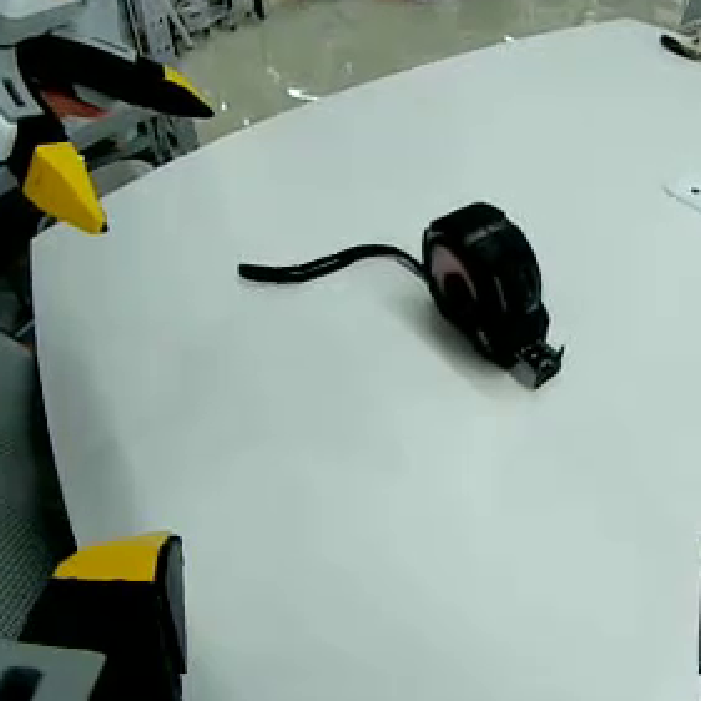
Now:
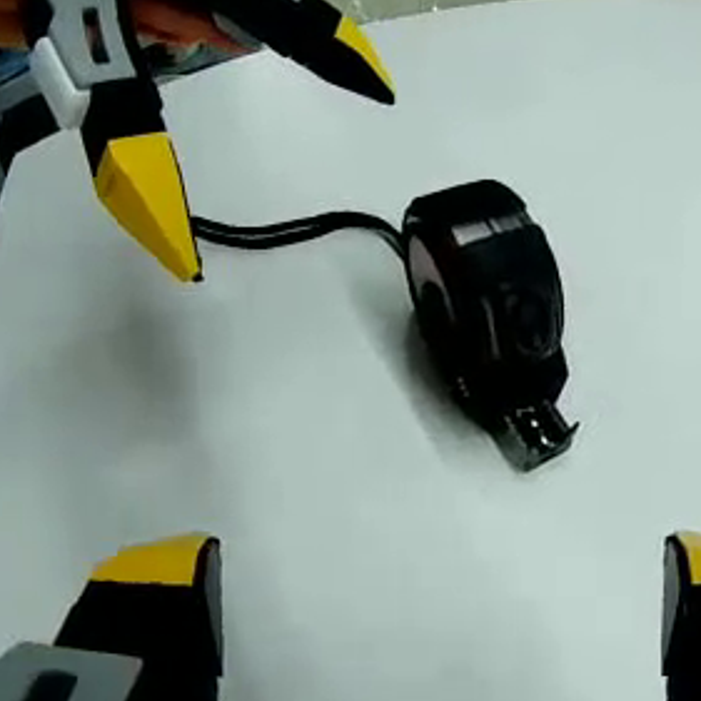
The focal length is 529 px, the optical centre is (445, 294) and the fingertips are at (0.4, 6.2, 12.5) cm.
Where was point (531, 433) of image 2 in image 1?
[534, 361]
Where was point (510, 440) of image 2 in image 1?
[521, 369]
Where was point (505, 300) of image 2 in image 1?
[506, 273]
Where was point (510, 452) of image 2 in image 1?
[522, 378]
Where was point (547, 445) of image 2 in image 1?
[546, 365]
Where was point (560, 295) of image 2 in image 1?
[537, 269]
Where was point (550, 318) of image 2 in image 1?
[534, 283]
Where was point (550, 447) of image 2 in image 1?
[548, 367]
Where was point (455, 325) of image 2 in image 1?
[476, 300]
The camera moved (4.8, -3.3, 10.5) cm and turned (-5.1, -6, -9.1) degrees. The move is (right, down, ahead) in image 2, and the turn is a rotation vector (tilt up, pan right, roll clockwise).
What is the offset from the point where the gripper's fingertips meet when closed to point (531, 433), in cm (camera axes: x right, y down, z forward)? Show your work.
In image 1: (534, 361)
Lens distortion: small
With the camera's turn undone = (534, 361) rotated by (5.1, 6, 9.1) degrees = (583, 332)
Shift in y = 332 − 433 = -101 px
Pixels from centre = 332 − 294 = 38 px
Depth = (focal length × move down − pixels from centre × move ahead) ÷ shift = (529 × (-3.3) − 38 × 10.5) ÷ (-101) = (-1745.7 − 399) ÷ (-101) = -2144.7 ÷ (-101) = 21.2 cm
Right of the camera ≈ 3.6 cm
Down from the camera ≈ 5.8 cm
From the fingertips = (right, down, depth) − fingertips = (3.6, 5.8, 21.2) − (0.4, 6.2, 12.5) = (3.2, -0.4, 8.7) cm
Between the fingers? no
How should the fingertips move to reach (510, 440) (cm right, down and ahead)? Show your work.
In image 1: (521, 369)
Lens distortion: small
With the camera's turn undone = (521, 369) rotated by (5.1, 6, 9.1) degrees = (568, 338)
Shift in y = 338 − 440 = -102 px
Pixels from centre = 338 − 294 = 44 px
Depth = (focal length × move down − pixels from centre × move ahead) ÷ shift = (529 × (-3.3) − 44 × 10.5) ÷ (-102) = (-1745.7 − 462) ÷ (-102) = -2207.7 ÷ (-102) = 21.6 cm
Right of the camera ≈ 2.7 cm
Down from the camera ≈ 6.2 cm
From the fingertips = (right, down, depth) − fingertips = (2.7, 6.2, 21.6) − (0.4, 6.2, 12.5) = (2.3, 0.0, 9.1) cm
Between the fingers? no
